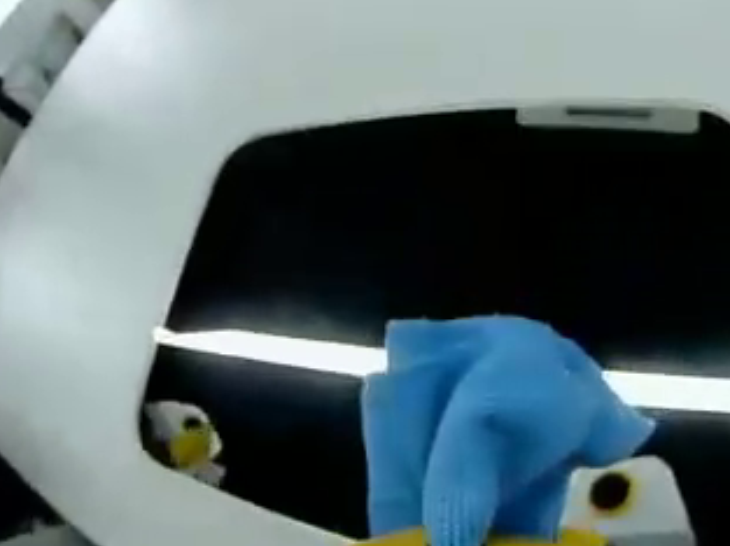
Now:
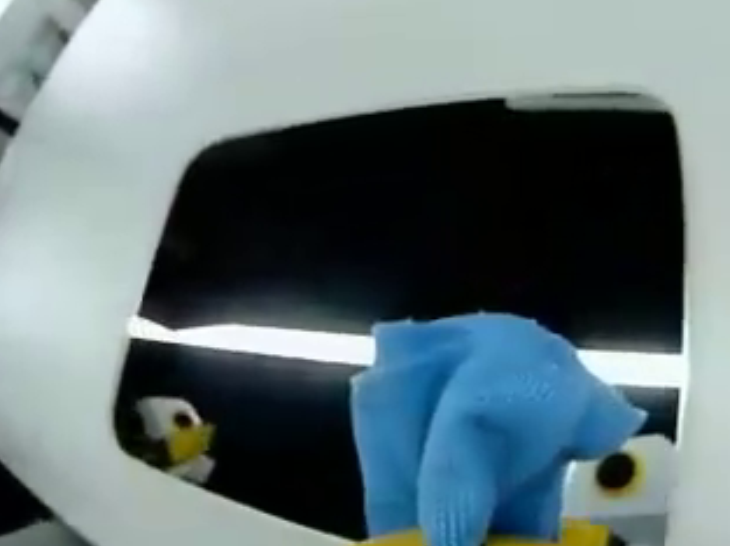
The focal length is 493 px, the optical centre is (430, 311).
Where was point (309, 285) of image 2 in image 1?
[345, 289]
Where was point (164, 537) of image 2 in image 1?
[182, 543]
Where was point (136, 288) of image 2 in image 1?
[167, 289]
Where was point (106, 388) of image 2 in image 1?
[130, 390]
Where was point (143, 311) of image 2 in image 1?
[171, 314]
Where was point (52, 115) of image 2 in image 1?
[68, 108]
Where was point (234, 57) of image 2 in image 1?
[262, 57]
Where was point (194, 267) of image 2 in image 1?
[222, 269]
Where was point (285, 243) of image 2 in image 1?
[320, 246]
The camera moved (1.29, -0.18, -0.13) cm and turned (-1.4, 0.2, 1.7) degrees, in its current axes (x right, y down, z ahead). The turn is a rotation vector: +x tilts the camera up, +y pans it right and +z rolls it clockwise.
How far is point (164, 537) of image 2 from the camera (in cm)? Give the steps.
Match in image 1: (182, 543)
Lens distortion: too large to triangulate
Depth by eye: about 17.0 cm
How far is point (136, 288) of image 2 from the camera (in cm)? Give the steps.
Match in image 1: (167, 289)
Lens distortion: too large to triangulate
Depth by eye: about 22.4 cm
